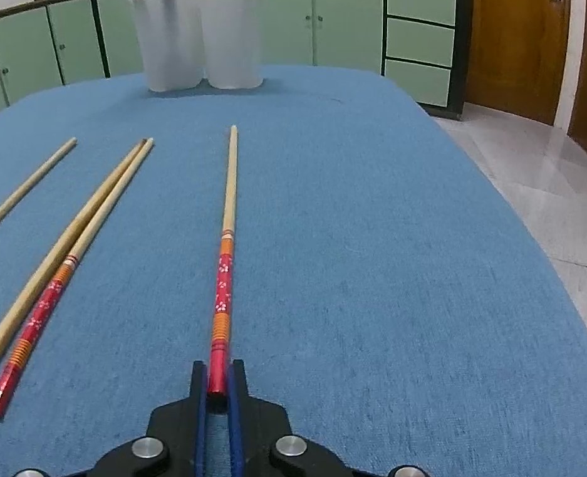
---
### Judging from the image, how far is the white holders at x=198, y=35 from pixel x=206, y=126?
Roughly 16.2 cm.

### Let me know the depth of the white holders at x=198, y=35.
Roughly 39.3 cm.

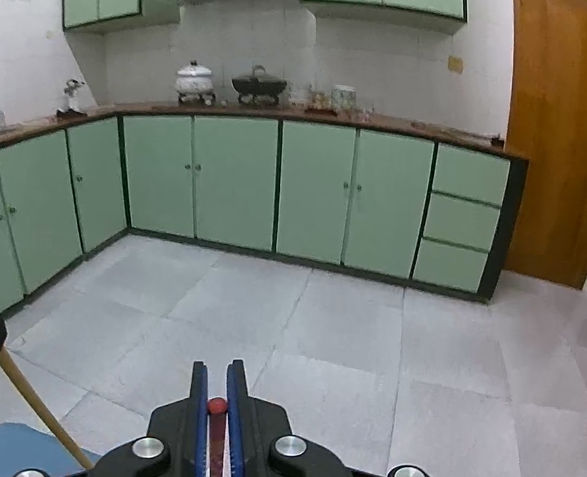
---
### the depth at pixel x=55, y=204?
Roughly 161.2 cm.

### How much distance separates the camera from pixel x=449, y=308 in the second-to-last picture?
Roughly 16.0 cm.

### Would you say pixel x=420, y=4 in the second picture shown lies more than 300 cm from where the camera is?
No.

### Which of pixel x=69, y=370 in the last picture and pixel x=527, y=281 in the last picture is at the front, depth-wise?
Pixel x=69, y=370 in the last picture.

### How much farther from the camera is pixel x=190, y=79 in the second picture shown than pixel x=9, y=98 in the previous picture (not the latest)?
66.0 cm.

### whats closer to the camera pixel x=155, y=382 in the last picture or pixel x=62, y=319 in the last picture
Pixel x=155, y=382 in the last picture.

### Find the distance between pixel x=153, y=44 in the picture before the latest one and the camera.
Roughly 38.9 cm.

